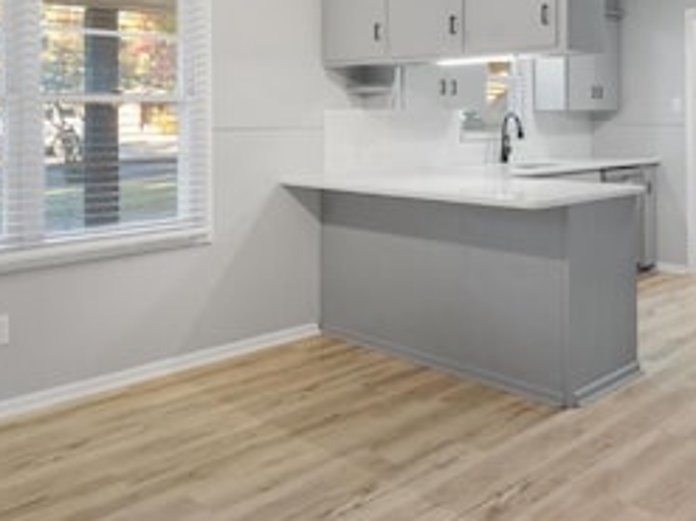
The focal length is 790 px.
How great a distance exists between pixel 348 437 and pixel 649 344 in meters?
2.08

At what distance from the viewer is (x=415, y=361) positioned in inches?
168

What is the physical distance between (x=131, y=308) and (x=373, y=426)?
1.36m

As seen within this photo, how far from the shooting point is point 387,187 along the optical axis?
13.3ft

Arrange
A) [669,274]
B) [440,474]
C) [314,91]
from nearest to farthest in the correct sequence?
[440,474] < [314,91] < [669,274]

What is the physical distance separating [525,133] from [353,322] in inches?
102

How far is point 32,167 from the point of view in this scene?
11.9ft

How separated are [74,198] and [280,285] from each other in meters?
1.28

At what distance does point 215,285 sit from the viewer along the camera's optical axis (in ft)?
14.2

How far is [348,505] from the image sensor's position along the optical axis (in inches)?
112

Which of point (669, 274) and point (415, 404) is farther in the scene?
point (669, 274)

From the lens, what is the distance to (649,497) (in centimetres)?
284

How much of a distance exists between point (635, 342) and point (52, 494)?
2692 mm

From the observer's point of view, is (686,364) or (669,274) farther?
(669,274)

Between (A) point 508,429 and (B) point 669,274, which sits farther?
(B) point 669,274

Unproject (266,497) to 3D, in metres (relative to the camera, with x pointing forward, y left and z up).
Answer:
(2.93, 0.27, -0.79)

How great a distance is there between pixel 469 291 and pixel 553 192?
2.23 ft

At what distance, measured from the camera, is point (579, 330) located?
3604mm

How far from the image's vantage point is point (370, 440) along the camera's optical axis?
3353mm

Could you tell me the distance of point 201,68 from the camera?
411 centimetres

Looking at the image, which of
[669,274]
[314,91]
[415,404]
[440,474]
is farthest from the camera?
[669,274]

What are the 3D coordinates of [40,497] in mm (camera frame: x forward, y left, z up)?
(2999, 1058, -795)

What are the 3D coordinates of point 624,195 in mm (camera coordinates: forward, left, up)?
(3746, -1333, 321)
